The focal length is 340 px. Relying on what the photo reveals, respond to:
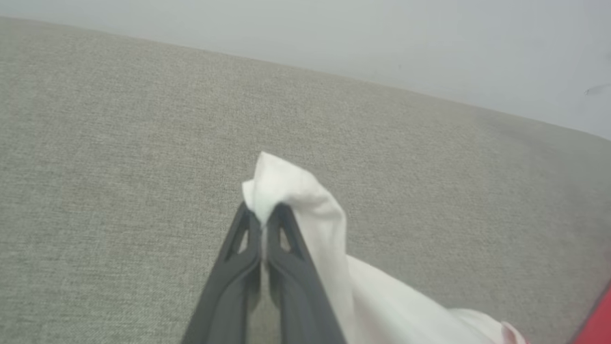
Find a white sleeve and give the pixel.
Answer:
(391,330)

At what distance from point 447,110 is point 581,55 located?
1.475 ft

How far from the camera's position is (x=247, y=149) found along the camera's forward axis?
24.7 centimetres

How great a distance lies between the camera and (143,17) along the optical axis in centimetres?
49.5

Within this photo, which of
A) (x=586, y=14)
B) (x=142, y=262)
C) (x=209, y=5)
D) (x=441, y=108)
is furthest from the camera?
(x=586, y=14)

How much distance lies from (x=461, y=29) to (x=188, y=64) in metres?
0.481

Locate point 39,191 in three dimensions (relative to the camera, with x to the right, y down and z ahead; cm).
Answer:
(-14.8, 1.1, 17.3)

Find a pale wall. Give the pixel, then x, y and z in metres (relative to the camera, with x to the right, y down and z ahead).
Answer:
(324, 9), at (0.029, -0.253, 0.532)

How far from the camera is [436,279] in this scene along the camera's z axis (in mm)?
211

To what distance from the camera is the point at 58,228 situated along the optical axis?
0.161 meters

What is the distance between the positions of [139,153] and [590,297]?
1.082 feet

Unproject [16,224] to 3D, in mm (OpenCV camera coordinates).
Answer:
(-147, 27, 156)

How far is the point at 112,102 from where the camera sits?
0.806ft

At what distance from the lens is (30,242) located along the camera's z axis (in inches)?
5.98

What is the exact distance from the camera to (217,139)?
24.8cm

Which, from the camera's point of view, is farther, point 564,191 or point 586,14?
point 586,14

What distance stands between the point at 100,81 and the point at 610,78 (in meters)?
0.916

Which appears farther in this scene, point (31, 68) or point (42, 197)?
point (31, 68)

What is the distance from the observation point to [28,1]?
0.452 metres
